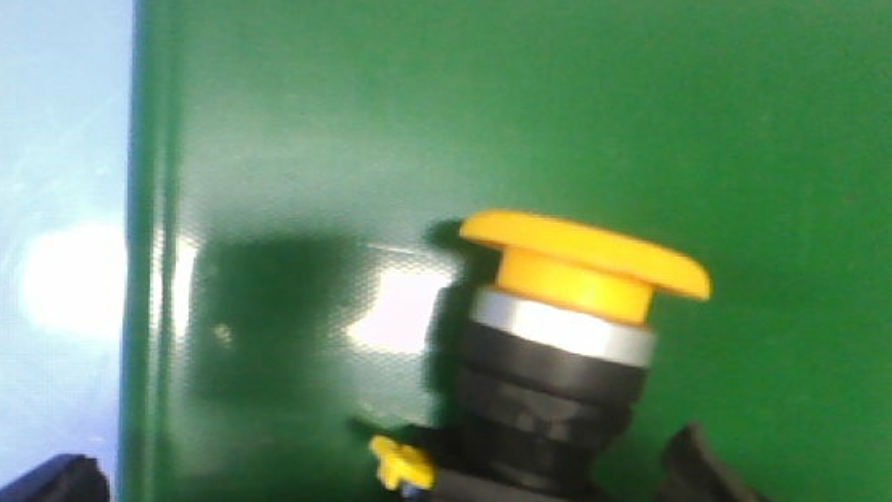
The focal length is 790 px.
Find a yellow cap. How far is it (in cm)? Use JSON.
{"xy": [563, 263], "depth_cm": 11.7}
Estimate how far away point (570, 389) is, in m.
0.115
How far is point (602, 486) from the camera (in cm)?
14.6
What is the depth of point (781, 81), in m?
0.144
